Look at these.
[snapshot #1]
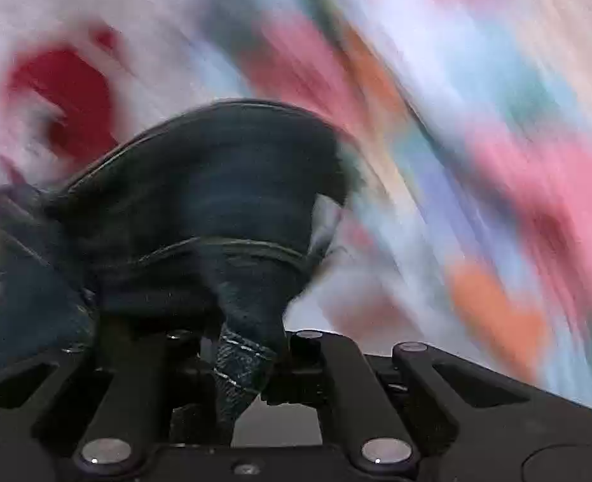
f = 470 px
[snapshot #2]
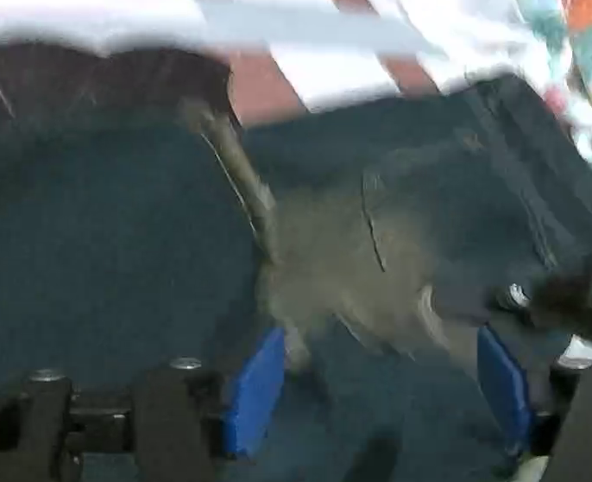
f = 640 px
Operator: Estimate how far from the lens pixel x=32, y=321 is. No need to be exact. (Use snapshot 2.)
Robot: 25 centimeters
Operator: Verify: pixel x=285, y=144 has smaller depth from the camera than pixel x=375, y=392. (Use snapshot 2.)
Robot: no
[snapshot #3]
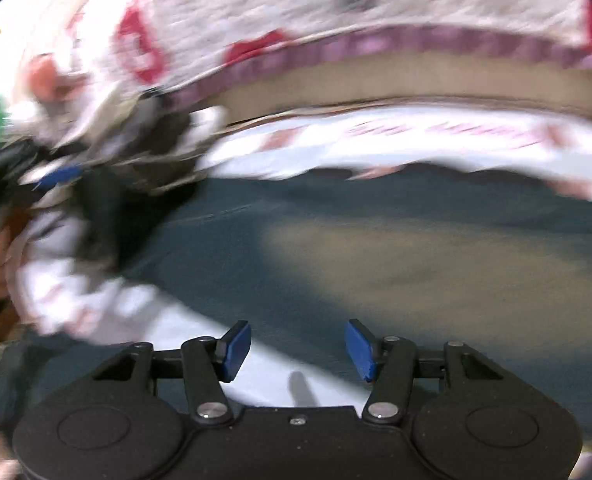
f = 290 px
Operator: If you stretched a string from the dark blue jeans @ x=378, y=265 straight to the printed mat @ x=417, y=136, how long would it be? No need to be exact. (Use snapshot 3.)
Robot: 21 centimeters
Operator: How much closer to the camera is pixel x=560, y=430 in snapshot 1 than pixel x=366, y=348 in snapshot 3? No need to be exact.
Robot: 4 centimeters
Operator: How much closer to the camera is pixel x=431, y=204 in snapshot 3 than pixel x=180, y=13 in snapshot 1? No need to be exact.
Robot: 26 centimeters
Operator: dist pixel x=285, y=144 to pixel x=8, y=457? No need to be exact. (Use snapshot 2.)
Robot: 32 centimeters
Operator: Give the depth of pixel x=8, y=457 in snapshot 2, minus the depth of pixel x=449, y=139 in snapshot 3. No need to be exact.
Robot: -24 centimeters
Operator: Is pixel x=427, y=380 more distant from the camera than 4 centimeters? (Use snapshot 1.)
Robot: yes
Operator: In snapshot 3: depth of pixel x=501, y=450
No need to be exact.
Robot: 3 centimeters
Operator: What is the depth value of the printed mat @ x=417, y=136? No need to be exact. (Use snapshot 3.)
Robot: 34 centimeters
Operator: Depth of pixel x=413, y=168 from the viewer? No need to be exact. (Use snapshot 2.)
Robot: 44 centimeters
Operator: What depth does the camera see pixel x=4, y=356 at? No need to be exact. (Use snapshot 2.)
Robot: 23 centimeters
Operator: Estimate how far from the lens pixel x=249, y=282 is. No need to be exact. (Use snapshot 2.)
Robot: 32 centimeters
